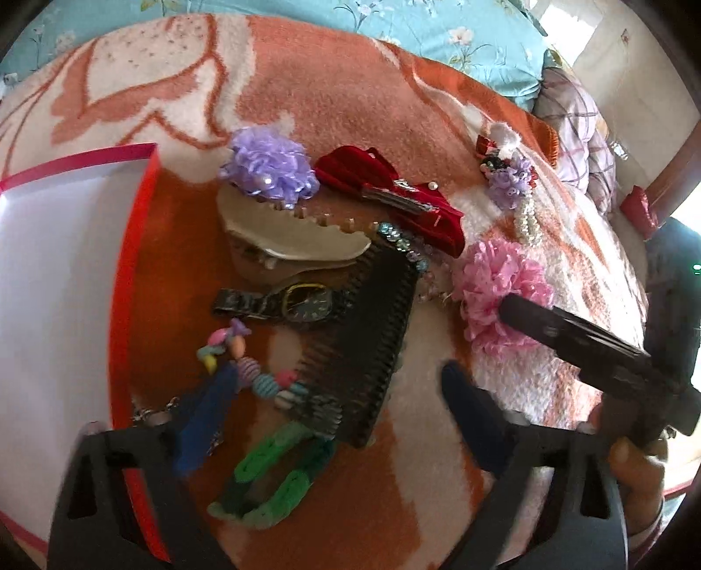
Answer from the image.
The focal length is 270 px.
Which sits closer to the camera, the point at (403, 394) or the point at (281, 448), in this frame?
The point at (281, 448)
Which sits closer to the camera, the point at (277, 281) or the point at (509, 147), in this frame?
The point at (277, 281)
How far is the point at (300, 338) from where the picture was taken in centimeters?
15.1 cm
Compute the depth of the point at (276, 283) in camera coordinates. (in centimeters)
16.5 cm
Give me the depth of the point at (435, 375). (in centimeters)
14.6 cm
